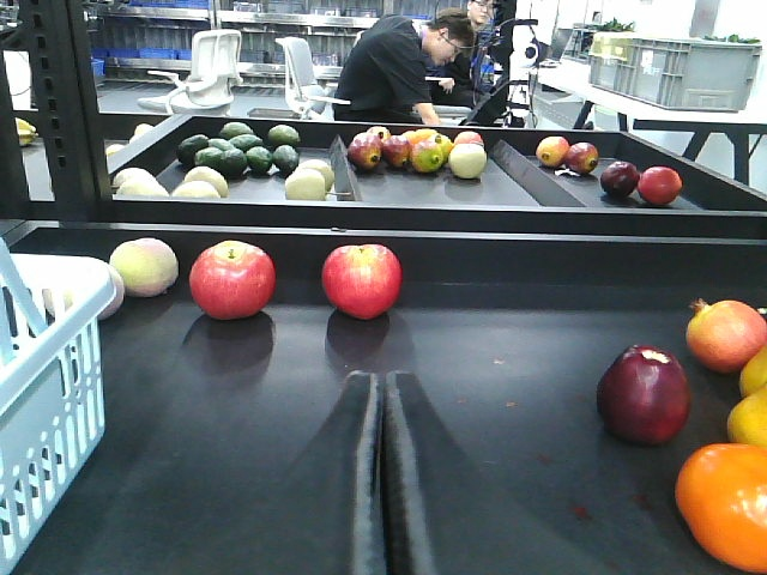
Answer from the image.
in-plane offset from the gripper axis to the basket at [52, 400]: Left 22.1 centimetres, down 15.9 centimetres
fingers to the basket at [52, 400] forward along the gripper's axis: 25.1 centimetres
